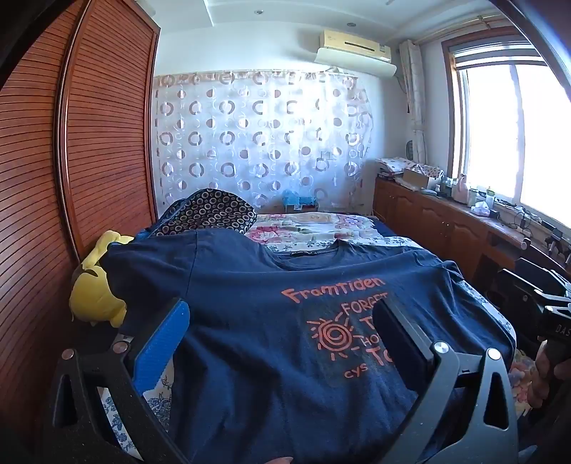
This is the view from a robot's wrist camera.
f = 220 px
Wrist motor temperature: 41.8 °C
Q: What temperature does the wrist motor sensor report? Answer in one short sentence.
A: The wrist motor temperature is 41.8 °C.
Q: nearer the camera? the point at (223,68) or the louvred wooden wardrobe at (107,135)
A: It's the louvred wooden wardrobe at (107,135).
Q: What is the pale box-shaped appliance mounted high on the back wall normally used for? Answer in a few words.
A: Cooling the air
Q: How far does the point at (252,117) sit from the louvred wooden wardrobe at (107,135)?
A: 58.7 inches or so.
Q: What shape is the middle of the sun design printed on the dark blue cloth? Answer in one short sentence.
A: The middle of the sun design is round.
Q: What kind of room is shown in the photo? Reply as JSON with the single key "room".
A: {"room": "bedroom"}
